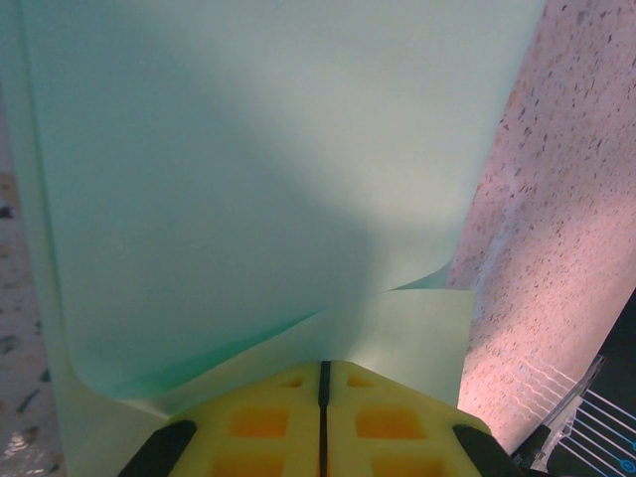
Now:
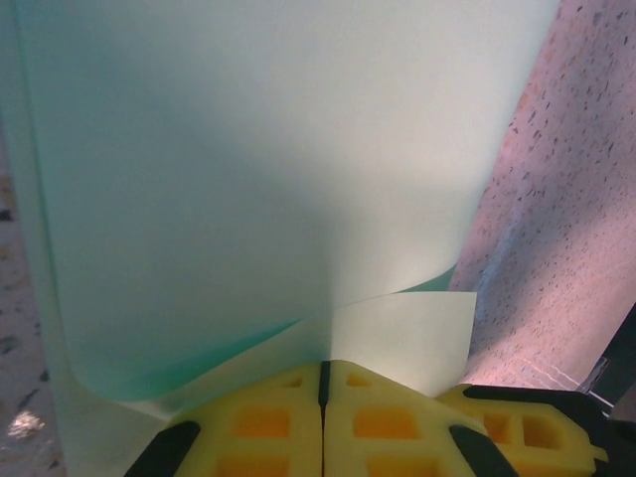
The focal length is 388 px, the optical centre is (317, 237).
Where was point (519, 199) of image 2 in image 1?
[511, 195]
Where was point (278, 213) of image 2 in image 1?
[276, 209]
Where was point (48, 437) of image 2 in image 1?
[48, 440]
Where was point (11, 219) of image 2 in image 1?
[11, 216]
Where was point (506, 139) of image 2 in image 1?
[497, 136]
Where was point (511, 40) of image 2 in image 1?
[499, 38]
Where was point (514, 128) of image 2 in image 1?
[504, 125]
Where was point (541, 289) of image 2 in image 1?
[536, 286]
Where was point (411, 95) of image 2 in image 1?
[404, 93]
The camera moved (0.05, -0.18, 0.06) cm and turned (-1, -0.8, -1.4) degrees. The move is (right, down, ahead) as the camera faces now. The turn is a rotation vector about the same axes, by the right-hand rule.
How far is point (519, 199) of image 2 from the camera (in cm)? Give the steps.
Same point in image 1: (511, 195)
Lens distortion: small
Without the rotation = (511, 195) rotated by (1, 0.8, 1.4) degrees = (519, 193)
Disparity in y = 193 − 199 = -6 px, too small to triangulate
Depth by eye ≈ 12.2 cm
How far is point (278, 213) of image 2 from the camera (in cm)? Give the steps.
Same point in image 1: (276, 209)
Lens distortion: small
Without the rotation = (276, 209) rotated by (1, 0.8, 1.4) degrees = (282, 201)
Disparity in y = 201 − 213 = -12 px
Pixels from centre = 201 − 237 = -36 px
Depth = (focal length × move down − pixels from centre × move ahead) ÷ disparity = (388 × (-0.18) − (-36) × 0.06) ÷ (-12) = (-69.84 − (-2.16)) ÷ (-12) = -67.68 ÷ (-12) = 5.6 cm
